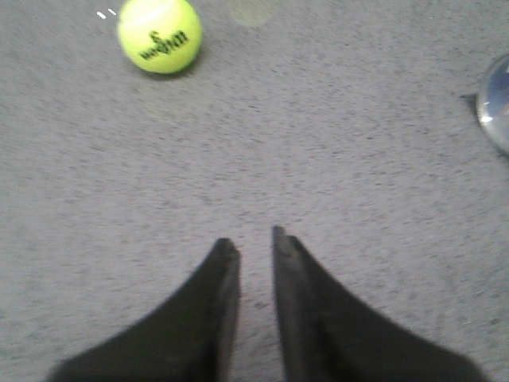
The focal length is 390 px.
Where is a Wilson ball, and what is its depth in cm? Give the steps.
Location: (157, 31)
Edge pixels: (118, 37), (201, 37)
Span in the image = 201 - 118 = 83 px
Actual span ≈ 6.6 cm
Depth = focal length × actual span / span in the image = 390 × 6.6 / 83 = 31.0 cm
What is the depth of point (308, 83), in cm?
33.9
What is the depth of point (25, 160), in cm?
29.3
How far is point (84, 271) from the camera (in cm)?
24.3
